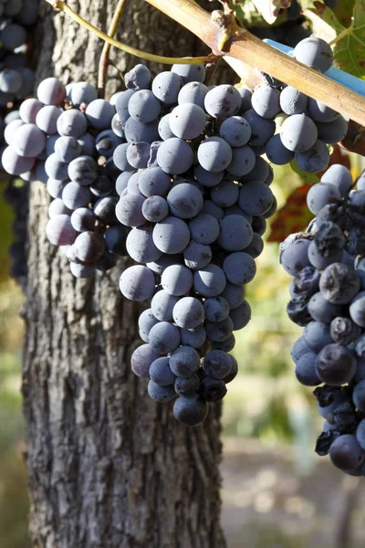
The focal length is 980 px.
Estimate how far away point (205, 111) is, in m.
0.43
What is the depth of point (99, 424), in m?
0.59
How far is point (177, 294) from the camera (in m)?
0.42
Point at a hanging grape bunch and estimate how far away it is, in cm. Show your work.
Location: (203, 215)
Opposite edges: (176, 417), (231, 86)
Apparent span = sqrt((231 - 176)^2 + (417 - 86)^2) = 336 px
Real span: about 14.5 cm
Distance = focal length * real span / apparent span = 980 * 14.5 / 336 = 42.3 cm
